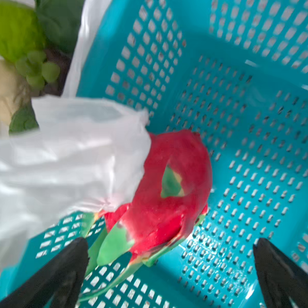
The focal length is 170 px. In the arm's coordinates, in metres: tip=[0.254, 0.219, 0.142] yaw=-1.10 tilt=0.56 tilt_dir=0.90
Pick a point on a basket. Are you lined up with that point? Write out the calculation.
Basket: pixel (274, 133)
Where the gripper would land: (182, 222)
Gap right in the image ≈ 0.091 m
Gap up in the image ≈ 0.070 m
Image right, in the arm's axes = (cos(yaw), sin(yaw)) = (cos(-1.10), sin(-1.10)) = (0.454, -0.891)
Image up, in the arm's axes = (-sin(yaw), cos(yaw)) = (0.891, 0.454)
Move = gap right · image right + gap up · image up = 0.091 · (0.454, -0.891) + 0.070 · (0.891, 0.454) = (0.104, -0.049) m
Goal = tip + move = (0.254, 0.219) + (0.104, -0.049) = (0.358, 0.170) m
Length of the move = √(0.104² + (-0.049)²) = 0.115 m
Lined up (within 0.02 m)? 0.115 ≥ 0.02, so no
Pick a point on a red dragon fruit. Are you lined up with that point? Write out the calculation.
Red dragon fruit: pixel (172, 181)
Where the gripper would land: (182, 222)
Gap right in the image ≈ -0.006 m
Gap up in the image ≈ 0.030 m
Image right, in the arm's axes = (cos(yaw), sin(yaw)) = (cos(-1.10), sin(-1.10)) = (0.454, -0.891)
Image up, in the arm's axes = (-sin(yaw), cos(yaw)) = (0.891, 0.454)
Move = gap right · image right + gap up · image up = -0.006 · (0.454, -0.891) + 0.030 · (0.891, 0.454) = (0.024, 0.019) m
Goal = tip + move = (0.254, 0.219) + (0.024, 0.019) = (0.278, 0.238) m
Length of the move = √(0.024² + 0.019²) = 0.031 m
Lined up (within 0.02 m)? 0.031 ≥ 0.02, so no
